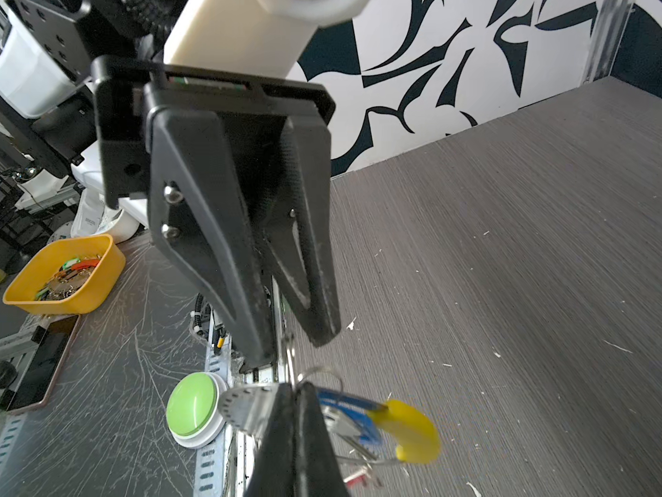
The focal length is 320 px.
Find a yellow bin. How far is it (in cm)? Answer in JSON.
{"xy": [65, 249], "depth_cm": 76.8}
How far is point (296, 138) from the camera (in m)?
0.127
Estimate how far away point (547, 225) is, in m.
0.460
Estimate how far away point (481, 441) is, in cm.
32.9
